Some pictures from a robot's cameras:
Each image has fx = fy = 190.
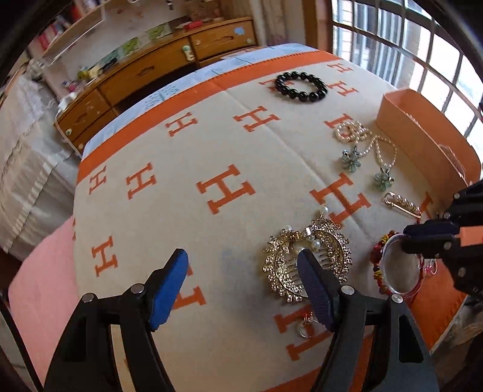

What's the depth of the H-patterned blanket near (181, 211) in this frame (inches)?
7.2 in
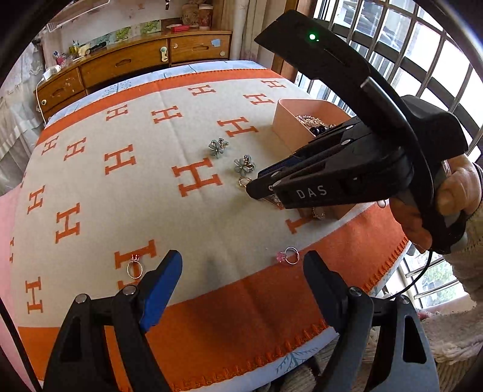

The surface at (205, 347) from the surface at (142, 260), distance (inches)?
3.7 in
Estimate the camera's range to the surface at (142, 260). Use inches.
5.7 in
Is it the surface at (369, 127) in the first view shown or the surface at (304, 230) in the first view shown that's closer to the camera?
the surface at (304, 230) in the first view shown
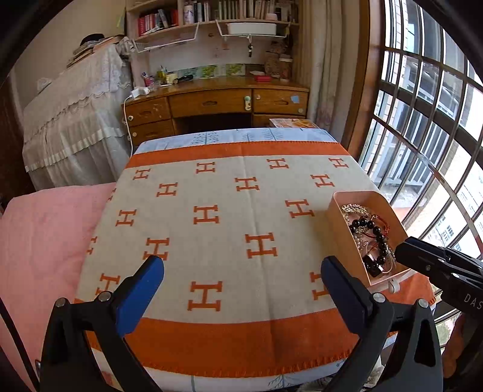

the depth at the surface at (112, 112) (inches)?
36.7 in
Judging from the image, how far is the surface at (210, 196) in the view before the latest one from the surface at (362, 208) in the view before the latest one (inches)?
7.5 in
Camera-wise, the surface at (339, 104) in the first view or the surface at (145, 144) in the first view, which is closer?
the surface at (339, 104) in the first view
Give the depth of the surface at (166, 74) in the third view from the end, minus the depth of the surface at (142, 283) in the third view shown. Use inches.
24.2 in
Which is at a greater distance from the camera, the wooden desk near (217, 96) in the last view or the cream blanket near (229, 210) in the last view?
the wooden desk
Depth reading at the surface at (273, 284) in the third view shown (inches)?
9.5 in
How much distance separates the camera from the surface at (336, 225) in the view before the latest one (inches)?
7.3 in
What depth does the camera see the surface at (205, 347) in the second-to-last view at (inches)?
4.5 in
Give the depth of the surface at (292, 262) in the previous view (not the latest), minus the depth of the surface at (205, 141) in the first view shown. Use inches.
-2.5 in
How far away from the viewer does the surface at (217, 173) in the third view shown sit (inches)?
16.5 in
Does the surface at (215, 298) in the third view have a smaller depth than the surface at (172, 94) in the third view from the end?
yes
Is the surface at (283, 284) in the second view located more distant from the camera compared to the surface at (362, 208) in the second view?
no
